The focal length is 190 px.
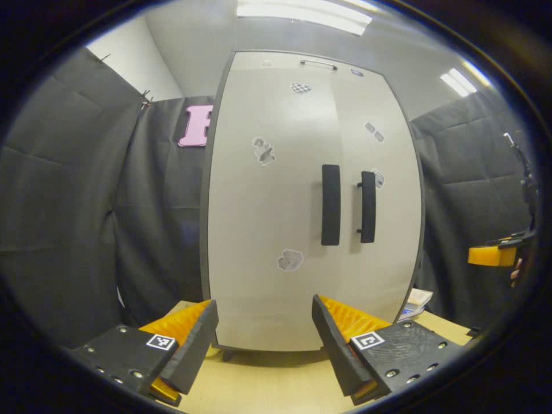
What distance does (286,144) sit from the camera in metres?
0.340

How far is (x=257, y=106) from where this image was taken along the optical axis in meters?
0.355

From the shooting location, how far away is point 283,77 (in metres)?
0.370

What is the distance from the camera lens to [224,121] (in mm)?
351

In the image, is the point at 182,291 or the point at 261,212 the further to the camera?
the point at 182,291

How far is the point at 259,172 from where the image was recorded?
334 millimetres

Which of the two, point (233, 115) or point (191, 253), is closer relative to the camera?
point (233, 115)

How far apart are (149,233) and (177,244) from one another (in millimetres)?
172

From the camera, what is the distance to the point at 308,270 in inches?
12.51

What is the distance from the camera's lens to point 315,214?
32.6 centimetres

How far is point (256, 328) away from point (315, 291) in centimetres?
15.3

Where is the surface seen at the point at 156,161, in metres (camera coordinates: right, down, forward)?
(-0.669, -0.297, 0.844)

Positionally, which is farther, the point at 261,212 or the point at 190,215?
the point at 190,215

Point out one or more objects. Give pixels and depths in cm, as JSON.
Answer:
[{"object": "tall grey shoe cabinet", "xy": [299, 230], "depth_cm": 32.2}]

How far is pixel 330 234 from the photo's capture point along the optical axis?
259mm

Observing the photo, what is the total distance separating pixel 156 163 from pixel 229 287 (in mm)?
909

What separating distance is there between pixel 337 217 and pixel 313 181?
103 mm

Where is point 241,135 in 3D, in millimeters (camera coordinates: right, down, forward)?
(-68, -165, 345)
